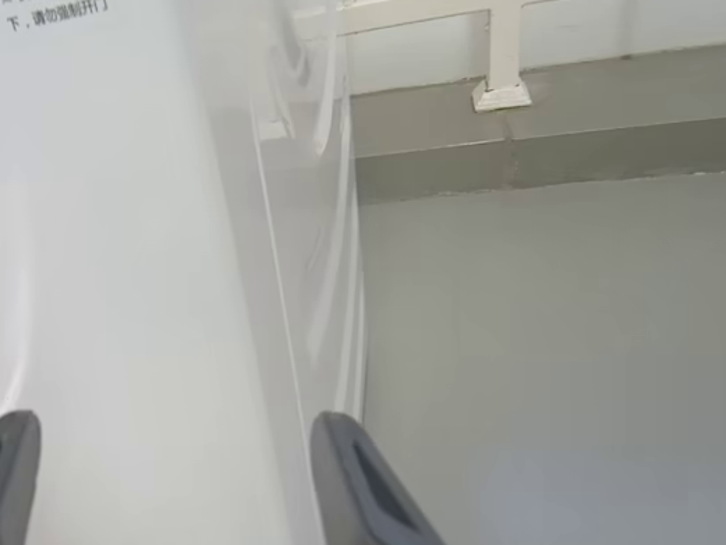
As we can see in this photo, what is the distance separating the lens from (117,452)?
23.7cm

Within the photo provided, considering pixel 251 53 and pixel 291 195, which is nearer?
pixel 251 53

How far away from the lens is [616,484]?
562 millimetres

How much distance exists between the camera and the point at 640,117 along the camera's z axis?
87.2 cm

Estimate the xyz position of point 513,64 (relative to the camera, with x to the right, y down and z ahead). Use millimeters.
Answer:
(168, -243, 912)

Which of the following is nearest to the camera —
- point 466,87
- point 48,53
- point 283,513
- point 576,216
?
point 48,53

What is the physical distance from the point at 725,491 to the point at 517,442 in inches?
5.31

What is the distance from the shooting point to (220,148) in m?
0.177

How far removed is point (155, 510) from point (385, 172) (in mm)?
663

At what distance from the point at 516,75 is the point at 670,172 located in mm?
200

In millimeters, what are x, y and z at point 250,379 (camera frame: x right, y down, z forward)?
(-34, 33, 212)

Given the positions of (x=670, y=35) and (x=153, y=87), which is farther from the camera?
(x=670, y=35)

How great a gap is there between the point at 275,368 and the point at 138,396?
47 mm

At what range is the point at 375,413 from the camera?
0.628 m

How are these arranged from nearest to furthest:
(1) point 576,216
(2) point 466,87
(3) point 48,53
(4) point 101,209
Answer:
(3) point 48,53 → (4) point 101,209 → (1) point 576,216 → (2) point 466,87

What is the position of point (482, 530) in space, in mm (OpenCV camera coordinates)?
(85, 187, 531)

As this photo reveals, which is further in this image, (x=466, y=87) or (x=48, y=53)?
(x=466, y=87)

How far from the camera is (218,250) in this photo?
0.611 ft

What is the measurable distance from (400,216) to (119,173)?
2.349 ft

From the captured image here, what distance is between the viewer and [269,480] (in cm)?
23.8

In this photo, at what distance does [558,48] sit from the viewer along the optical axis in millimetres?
971

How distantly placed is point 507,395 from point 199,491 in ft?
1.422

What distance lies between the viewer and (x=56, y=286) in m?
0.196
